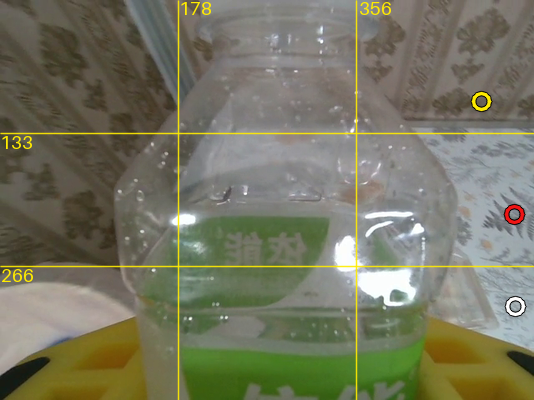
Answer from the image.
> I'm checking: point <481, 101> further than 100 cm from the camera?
no
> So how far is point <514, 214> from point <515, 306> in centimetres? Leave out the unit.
14.4
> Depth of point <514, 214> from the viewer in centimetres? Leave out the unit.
49.1
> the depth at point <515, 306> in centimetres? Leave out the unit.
42.8
